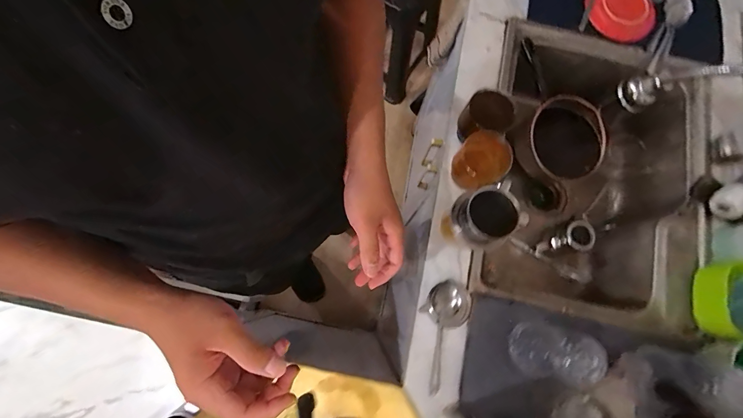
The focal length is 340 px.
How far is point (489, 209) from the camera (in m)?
0.45
